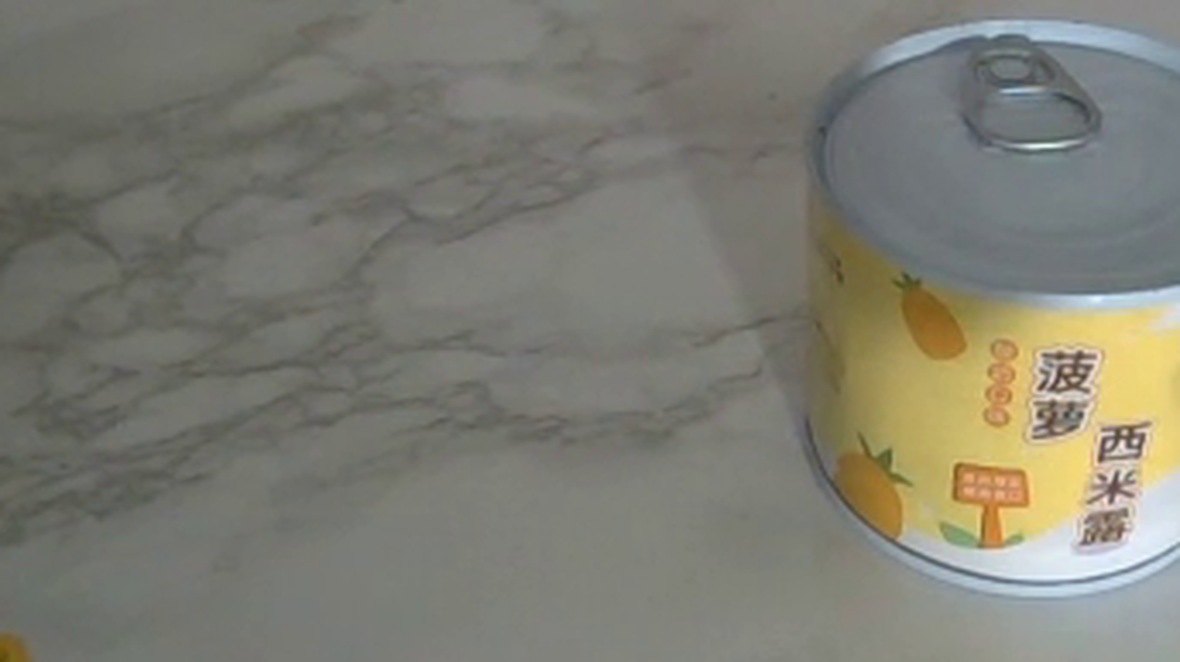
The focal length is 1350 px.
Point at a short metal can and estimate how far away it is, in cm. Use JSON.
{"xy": [1058, 310], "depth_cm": 17.9}
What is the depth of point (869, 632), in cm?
21.1
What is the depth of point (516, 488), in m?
0.239
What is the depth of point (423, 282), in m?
0.286
